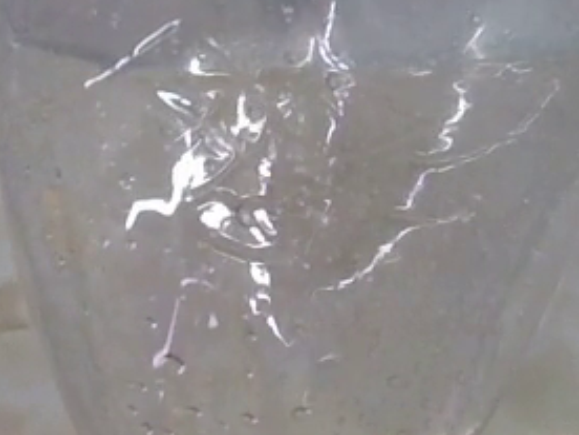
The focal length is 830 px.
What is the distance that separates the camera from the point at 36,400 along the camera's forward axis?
1.208 ft

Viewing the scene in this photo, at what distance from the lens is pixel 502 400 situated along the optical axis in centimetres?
29.4

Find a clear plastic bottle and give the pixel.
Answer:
(294, 232)

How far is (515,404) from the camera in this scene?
0.959 ft

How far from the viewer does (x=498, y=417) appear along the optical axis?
293 mm

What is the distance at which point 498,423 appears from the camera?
29.3 cm

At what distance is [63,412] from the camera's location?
1.185ft

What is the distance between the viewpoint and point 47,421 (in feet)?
1.191
